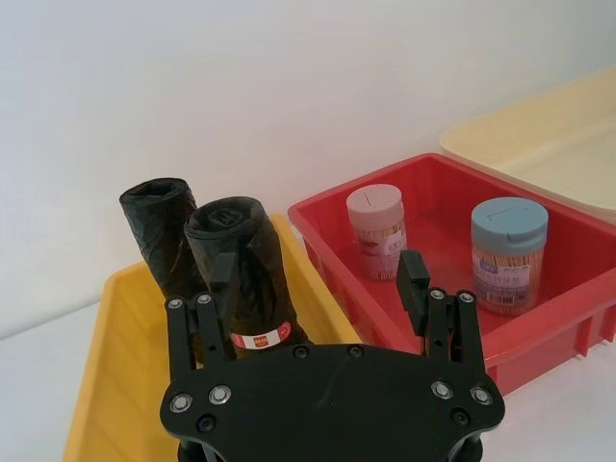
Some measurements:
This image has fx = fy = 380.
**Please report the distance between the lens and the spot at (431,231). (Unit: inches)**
17.4 inches.

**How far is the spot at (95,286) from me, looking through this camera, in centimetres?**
42.7 centimetres.

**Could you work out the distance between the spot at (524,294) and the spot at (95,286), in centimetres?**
43.1 centimetres.

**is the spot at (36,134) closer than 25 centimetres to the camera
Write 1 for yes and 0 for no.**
0

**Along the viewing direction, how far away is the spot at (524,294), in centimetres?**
29.9 centimetres.

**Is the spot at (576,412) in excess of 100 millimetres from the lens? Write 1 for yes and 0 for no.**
1

